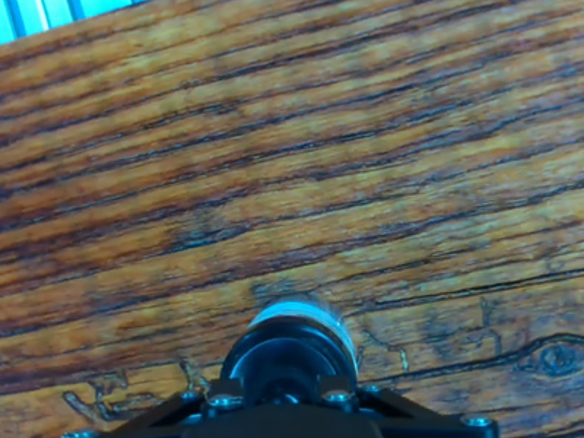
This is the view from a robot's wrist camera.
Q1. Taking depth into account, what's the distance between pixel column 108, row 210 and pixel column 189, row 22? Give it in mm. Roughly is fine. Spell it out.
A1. one hundred thirty-one millimetres

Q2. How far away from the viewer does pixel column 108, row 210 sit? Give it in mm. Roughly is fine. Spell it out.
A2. four hundred twenty-four millimetres

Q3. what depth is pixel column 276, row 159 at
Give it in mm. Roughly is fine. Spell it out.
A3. four hundred seventeen millimetres

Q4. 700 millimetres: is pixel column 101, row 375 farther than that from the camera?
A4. no

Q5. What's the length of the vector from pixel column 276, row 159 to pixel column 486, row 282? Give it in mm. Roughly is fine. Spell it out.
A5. one hundred fifty-one millimetres

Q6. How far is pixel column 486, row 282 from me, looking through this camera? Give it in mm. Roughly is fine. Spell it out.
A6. four hundred nine millimetres

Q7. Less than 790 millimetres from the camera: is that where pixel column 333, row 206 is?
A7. yes

